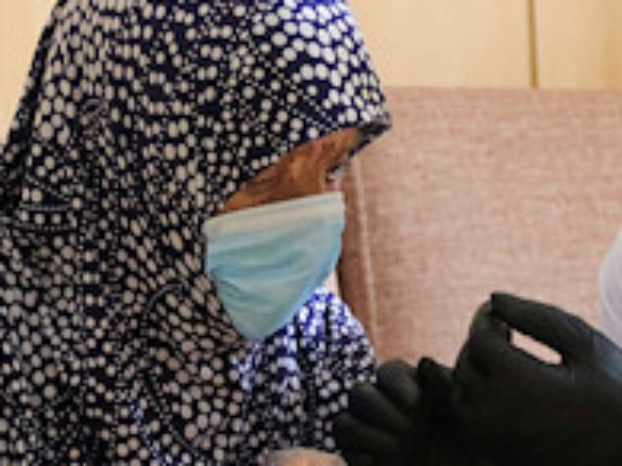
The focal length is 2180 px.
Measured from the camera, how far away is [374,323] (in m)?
2.22

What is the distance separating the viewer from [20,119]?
1.62m

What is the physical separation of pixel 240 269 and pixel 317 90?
14 cm

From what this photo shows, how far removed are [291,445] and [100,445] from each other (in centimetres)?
17

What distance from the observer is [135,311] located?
5.23 ft

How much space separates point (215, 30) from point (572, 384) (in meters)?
0.35

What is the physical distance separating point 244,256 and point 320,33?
169mm

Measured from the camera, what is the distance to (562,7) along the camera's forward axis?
9.07ft

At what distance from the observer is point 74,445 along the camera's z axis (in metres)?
1.57

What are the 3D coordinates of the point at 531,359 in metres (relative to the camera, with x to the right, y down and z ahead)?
(0.15, 0.09, 1.50)

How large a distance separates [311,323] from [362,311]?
19.5 inches

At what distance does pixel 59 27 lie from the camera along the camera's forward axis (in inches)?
63.3

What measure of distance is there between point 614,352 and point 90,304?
37 centimetres

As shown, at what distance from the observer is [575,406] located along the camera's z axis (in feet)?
4.83

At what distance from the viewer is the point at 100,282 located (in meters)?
1.59

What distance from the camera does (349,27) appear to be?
1587 millimetres

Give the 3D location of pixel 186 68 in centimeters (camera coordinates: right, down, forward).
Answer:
(-9, -11, 153)

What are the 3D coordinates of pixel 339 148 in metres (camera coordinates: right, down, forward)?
(0.02, -0.06, 1.59)
